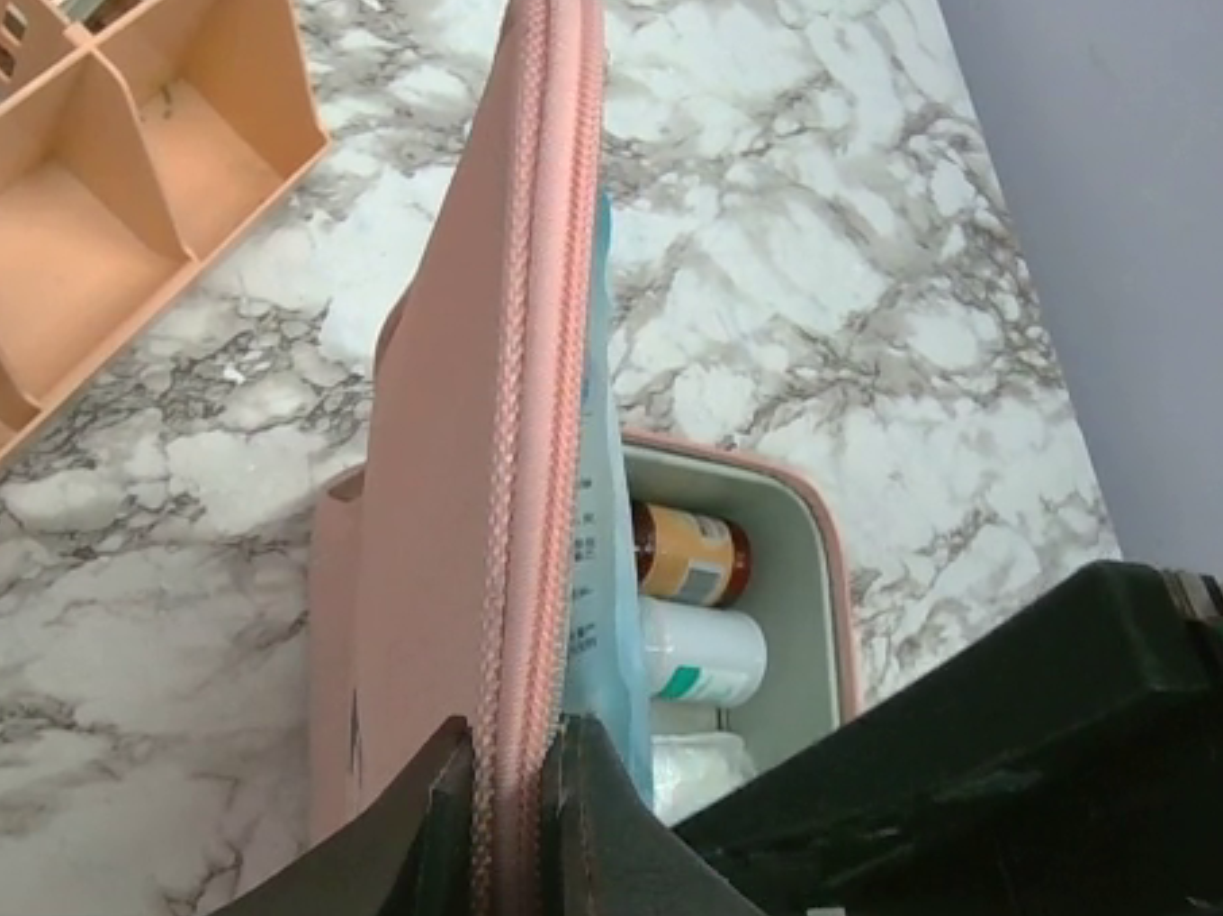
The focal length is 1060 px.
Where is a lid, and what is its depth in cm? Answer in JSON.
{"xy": [479, 376], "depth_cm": 14.2}
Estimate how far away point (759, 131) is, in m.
0.637
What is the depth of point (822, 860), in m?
0.172
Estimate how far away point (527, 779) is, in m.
0.123
